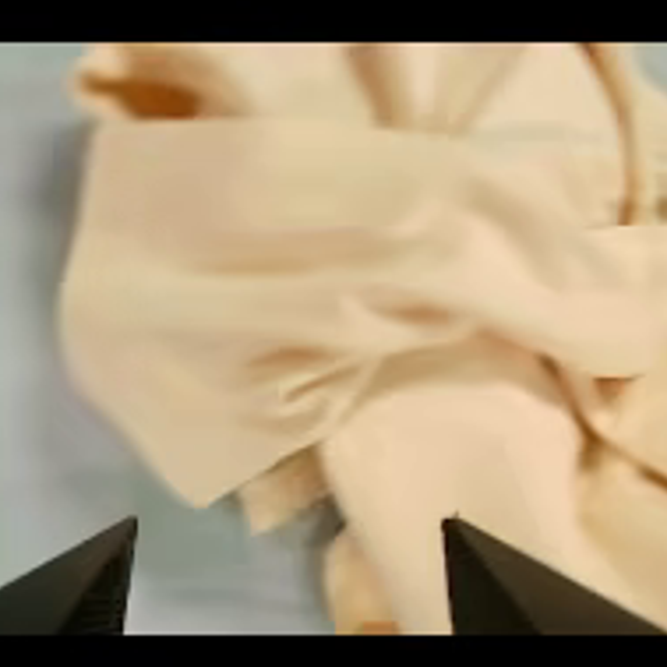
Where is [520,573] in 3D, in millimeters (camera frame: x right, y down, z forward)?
(37, 47, 159)

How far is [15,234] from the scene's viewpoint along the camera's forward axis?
27.7 cm

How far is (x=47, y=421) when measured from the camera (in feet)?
0.911

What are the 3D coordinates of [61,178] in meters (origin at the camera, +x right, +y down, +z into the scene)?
(-0.096, -0.055, 0.283)

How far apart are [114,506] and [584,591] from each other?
0.182m

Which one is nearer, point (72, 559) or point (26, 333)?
point (72, 559)

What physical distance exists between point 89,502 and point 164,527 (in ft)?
0.092

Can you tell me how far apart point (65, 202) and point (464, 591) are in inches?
7.55

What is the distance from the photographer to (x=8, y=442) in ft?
0.896

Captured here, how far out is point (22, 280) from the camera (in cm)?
27.8

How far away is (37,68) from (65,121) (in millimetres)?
20

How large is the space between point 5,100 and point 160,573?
0.574 ft

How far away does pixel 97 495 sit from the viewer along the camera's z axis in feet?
0.922

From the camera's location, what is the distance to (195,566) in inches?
11.44

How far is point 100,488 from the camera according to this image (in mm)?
282

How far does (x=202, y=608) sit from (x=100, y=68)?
0.635ft

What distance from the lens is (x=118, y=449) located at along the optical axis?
0.285m

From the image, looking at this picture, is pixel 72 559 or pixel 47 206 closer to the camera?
pixel 72 559

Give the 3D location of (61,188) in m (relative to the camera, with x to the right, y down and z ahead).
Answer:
(-0.096, -0.051, 0.283)

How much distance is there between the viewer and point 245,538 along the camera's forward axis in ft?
0.974

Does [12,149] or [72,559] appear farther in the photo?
[12,149]
